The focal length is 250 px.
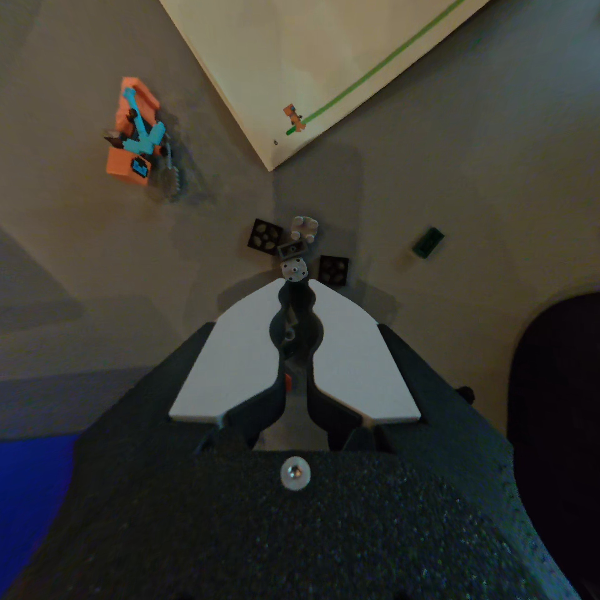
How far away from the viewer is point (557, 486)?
5.93 inches

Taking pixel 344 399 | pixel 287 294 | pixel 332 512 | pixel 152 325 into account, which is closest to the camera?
pixel 332 512

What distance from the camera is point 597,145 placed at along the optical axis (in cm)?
13.9

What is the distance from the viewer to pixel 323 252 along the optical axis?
0.476ft

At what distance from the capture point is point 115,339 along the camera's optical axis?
149 millimetres

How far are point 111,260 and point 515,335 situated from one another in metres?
0.24

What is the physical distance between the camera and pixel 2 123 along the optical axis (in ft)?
0.43

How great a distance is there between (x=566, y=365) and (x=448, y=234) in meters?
0.10

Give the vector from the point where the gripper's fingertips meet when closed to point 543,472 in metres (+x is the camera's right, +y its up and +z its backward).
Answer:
(0.149, -0.113, -0.008)

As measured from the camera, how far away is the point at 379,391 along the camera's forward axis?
0.07 metres

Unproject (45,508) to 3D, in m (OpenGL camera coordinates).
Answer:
(-0.098, -0.080, -0.097)

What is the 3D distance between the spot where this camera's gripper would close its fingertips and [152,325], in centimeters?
8.9

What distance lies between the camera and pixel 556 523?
0.507 feet

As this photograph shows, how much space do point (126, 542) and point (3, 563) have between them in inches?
3.19

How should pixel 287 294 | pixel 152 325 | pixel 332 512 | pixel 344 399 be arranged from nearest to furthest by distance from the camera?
1. pixel 332 512
2. pixel 344 399
3. pixel 287 294
4. pixel 152 325

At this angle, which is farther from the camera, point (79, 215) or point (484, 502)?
point (79, 215)

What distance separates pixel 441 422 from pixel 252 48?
18.0 cm

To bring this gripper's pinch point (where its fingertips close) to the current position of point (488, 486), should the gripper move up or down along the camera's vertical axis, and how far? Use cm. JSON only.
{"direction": "down", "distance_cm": 4.7}

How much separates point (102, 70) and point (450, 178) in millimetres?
192

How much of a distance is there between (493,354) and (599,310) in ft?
0.19

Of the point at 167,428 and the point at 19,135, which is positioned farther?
the point at 19,135

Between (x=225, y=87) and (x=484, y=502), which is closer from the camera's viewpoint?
(x=484, y=502)

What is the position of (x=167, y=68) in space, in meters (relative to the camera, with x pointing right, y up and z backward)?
(-0.068, 0.119, -0.130)

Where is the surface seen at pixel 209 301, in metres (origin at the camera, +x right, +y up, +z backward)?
(-0.053, -0.001, -0.148)

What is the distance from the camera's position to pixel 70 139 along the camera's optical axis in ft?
0.44

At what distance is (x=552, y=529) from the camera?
156 millimetres

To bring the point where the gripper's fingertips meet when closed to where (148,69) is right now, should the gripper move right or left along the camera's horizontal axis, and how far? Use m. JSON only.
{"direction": "left", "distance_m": 0.077}
